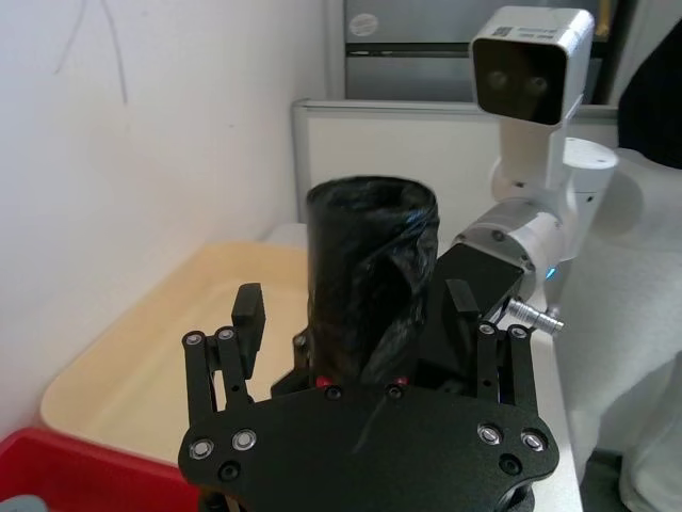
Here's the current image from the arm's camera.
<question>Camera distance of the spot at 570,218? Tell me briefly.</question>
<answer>Around 10.3in.</answer>
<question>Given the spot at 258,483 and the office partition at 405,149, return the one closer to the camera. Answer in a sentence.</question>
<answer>The spot at 258,483 sits closer.</answer>
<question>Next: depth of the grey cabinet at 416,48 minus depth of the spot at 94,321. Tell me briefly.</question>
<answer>21.6in farther.</answer>
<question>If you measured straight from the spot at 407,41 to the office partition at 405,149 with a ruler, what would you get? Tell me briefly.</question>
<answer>Roughly 12.6in in a straight line.</answer>
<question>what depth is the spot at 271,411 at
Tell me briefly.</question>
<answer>Depth: 4.4in.</answer>
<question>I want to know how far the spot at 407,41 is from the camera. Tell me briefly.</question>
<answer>Somewhere near 40.2in.</answer>
